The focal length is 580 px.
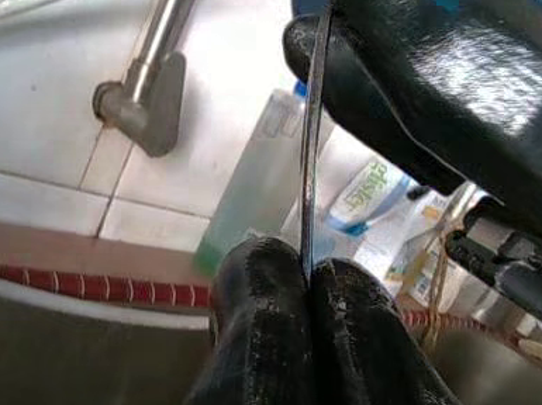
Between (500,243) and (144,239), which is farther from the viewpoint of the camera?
(144,239)

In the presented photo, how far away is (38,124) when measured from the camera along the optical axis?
0.402 m

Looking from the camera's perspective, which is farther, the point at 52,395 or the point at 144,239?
the point at 144,239

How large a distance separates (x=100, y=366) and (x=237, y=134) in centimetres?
23.6

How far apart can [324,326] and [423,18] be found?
5.1 centimetres

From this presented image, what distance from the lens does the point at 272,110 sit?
0.482 metres

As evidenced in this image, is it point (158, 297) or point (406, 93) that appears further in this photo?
point (158, 297)

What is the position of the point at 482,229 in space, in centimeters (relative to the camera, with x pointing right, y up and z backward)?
(4.9, -0.6, -13.1)

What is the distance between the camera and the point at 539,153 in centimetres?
9.1

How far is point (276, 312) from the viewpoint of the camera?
0.072 m

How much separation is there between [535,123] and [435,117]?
0.050 feet

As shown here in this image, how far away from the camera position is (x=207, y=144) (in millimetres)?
503

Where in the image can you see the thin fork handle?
[313,142]

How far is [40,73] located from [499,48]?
1.178 feet

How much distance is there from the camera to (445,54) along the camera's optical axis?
3.54 inches

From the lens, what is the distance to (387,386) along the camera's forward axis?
62 mm

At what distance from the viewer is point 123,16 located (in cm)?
40.5

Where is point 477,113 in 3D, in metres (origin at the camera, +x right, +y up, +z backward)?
(0.033, 0.014, -0.091)
